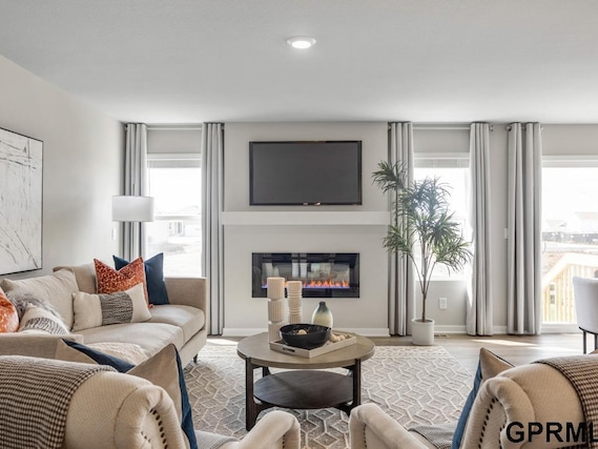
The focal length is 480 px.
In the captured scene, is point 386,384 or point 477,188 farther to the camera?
point 477,188

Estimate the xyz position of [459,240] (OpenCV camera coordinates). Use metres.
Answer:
(1.71, 0.17, 5.14)

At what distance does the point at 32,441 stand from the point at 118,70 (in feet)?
10.8

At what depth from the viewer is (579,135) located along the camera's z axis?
5.66 meters

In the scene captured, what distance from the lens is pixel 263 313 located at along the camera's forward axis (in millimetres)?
5495

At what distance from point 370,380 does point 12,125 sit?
130 inches

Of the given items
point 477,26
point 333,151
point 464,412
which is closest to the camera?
point 464,412

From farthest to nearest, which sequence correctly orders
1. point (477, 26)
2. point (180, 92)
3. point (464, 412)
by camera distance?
point (180, 92) → point (477, 26) → point (464, 412)

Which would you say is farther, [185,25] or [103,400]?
[185,25]

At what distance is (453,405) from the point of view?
11.0ft

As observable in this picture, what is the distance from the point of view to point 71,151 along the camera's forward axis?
4342 millimetres

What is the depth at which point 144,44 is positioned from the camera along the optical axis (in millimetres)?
3105

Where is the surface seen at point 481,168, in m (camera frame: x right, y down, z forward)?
(2.10, -0.64, 5.55)

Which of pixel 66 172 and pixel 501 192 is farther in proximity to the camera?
pixel 501 192

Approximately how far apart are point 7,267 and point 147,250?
243cm

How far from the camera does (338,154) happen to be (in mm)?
5486

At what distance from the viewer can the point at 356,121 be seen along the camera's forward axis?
5465 mm

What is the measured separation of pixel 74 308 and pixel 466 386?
298cm

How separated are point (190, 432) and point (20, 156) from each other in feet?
9.74

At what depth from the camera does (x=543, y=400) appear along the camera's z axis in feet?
3.11

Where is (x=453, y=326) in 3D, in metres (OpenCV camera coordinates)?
(1.81, 1.19, 5.64)

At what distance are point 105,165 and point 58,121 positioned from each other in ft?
3.52

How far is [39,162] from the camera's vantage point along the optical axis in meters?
3.73
